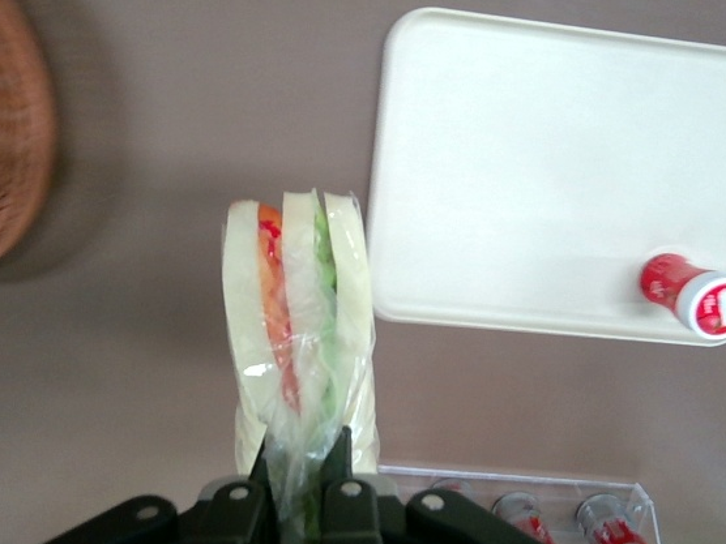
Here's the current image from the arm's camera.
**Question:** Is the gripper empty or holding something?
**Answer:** The gripper is holding something, a sandwich in clear wrapping.

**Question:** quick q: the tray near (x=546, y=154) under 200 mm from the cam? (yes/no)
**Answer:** No.

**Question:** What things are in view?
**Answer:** A wrapped sandwich, a white tray, a red and white container, a clear bin of red-labelled items, part of a round brown woven object and a black gripper.

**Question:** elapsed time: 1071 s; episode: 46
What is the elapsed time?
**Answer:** The elapsed time is 1071 s.

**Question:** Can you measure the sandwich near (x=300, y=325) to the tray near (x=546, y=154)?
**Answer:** Estimated: 357 mm.

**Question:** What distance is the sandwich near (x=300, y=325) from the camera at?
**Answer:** Roughly 154 mm from the viewpoint.

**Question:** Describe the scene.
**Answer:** A black gripper holds a triangular sandwich in clear wrapping above a grey-brown surface. A white tray with a red and white container on it is at the upper right, and part of a round brown woven object shows at the left edge. At the bottom, a clear bin holds several items with red labels.

